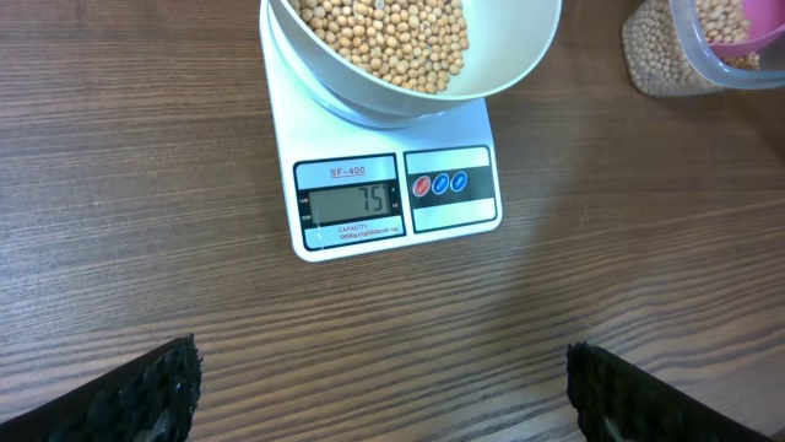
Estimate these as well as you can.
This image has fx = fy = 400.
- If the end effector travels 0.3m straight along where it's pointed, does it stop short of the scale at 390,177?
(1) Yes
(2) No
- (2)
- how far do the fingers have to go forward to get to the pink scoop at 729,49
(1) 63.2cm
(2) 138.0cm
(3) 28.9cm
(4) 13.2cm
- (3)
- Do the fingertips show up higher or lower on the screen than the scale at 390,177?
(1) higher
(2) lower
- (2)
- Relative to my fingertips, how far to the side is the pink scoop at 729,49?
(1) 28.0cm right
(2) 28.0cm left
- (1)
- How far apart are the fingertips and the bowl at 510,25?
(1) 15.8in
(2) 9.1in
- (2)
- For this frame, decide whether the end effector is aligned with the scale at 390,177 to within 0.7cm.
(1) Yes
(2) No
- (2)
